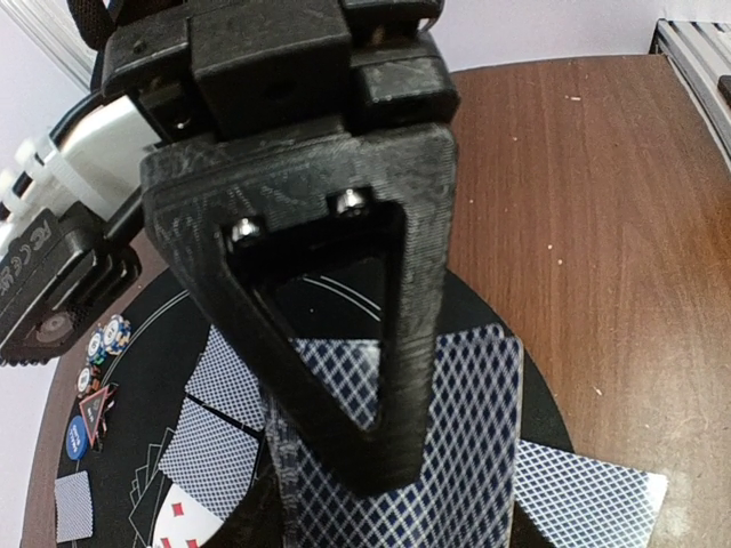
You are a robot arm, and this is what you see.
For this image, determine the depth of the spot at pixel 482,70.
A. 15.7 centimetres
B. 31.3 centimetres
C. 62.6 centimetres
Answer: B.
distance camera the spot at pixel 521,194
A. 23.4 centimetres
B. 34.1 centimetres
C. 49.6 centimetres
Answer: A.
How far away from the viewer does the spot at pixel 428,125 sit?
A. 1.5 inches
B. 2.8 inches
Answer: B.
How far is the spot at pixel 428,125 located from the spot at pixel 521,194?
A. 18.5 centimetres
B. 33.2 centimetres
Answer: A.
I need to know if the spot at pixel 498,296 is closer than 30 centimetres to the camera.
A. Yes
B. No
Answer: A.
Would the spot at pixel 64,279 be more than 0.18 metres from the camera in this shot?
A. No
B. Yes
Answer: A.
